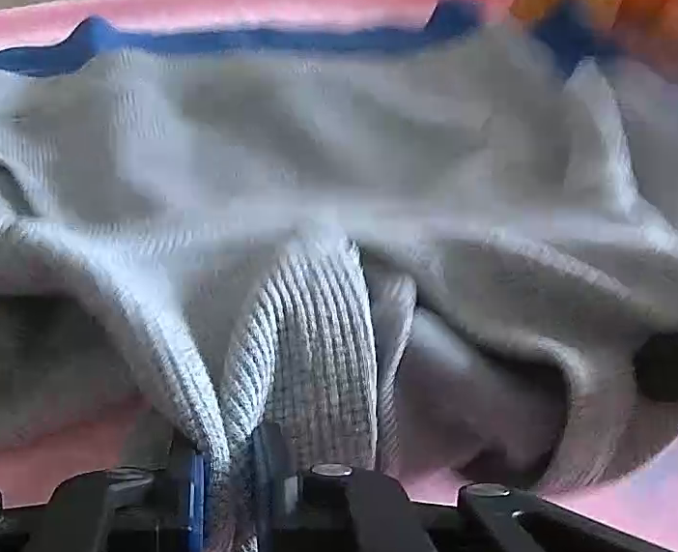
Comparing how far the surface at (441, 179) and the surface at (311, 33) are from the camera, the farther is the surface at (311, 33).
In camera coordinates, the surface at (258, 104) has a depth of 0.383 m.
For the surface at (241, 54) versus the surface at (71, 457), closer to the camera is the surface at (71, 457).
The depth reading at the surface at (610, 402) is 0.207 m.
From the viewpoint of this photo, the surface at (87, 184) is 0.317 m away.
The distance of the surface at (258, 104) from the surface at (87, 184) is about 0.110 m.
